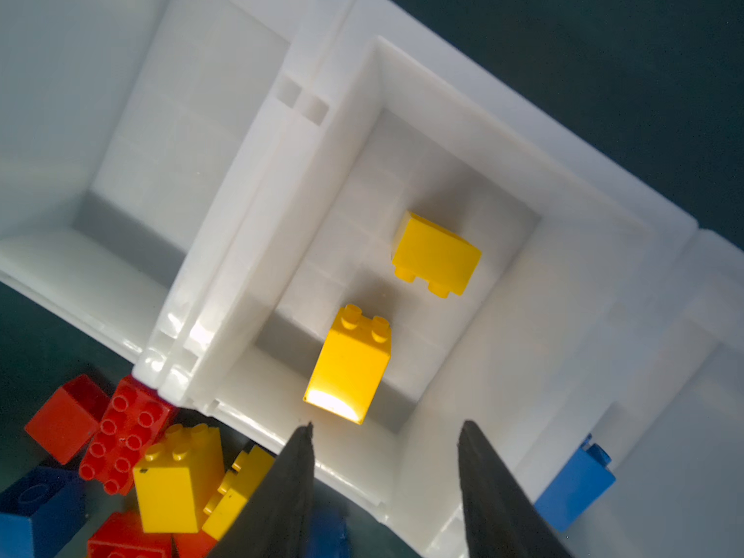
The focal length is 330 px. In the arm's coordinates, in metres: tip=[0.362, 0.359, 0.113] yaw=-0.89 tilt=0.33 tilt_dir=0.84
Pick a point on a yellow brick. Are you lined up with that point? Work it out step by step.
Yellow brick: pixel (355, 349)
Spot straight below the gripper: (381, 351)
Gap right in the image ≈ -0.013 m
Gap up in the image ≈ 0.001 m
Image right, in the arm's axes = (cos(yaw), sin(yaw)) = (cos(-0.89), sin(-0.89)) = (0.629, -0.777)
Image up, in the arm's axes = (-sin(yaw), cos(yaw)) = (0.777, 0.629)
Move = gap right × image right + gap up × image up = -0.013 × (0.629, -0.777) + 0.001 × (0.777, 0.629) = (-0.007, 0.011) m
Target = tip + move = (0.362, 0.359) + (-0.007, 0.011) = (0.355, 0.370) m
Distance to move = √((-0.007)² + 0.011²) = 0.013 m
Lined up (within 0.02 m)? 0.013 < 0.02, so yes
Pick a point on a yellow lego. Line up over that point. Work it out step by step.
Yellow lego: pixel (434, 256)
Spot straight below the gripper: (381, 351)
Gap right in the image ≈ 0.022 m
Gap up in the image ≈ 0.045 m
Image right, in the arm's axes = (cos(yaw), sin(yaw)) = (cos(-0.89), sin(-0.89)) = (0.629, -0.777)
Image up, in the arm's axes = (-sin(yaw), cos(yaw)) = (0.777, 0.629)
Move = gap right × image right + gap up × image up = 0.022 × (0.629, -0.777) + 0.045 × (0.777, 0.629) = (0.049, 0.011) m
Target = tip + move = (0.362, 0.359) + (0.049, 0.011) = (0.411, 0.370) m
Distance to move = √(0.049² + 0.011²) = 0.050 m
Lined up already (within 0.02 m)? 0.050 ≥ 0.02, so no
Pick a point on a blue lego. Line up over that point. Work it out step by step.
Blue lego: pixel (30, 520)
Spot straight below the gripper: (381, 351)
Gap right in the image ≈ -0.201 m
Gap up in the image ≈ -0.100 m
Image right, in the arm's axes = (cos(yaw), sin(yaw)) = (cos(-0.89), sin(-0.89)) = (0.629, -0.777)
Image up, in the arm's axes = (-sin(yaw), cos(yaw)) = (0.777, 0.629)
Move = gap right × image right + gap up × image up = -0.201 × (0.629, -0.777) + (-0.100) × (0.777, 0.629) = (-0.204, 0.093) m
Target = tip + move = (0.362, 0.359) + (-0.204, 0.093) = (0.158, 0.452) m
Distance to move = √((-0.204)² + 0.093²) = 0.224 m
Lined up already (within 0.02 m)? 0.224 ≥ 0.02, so no
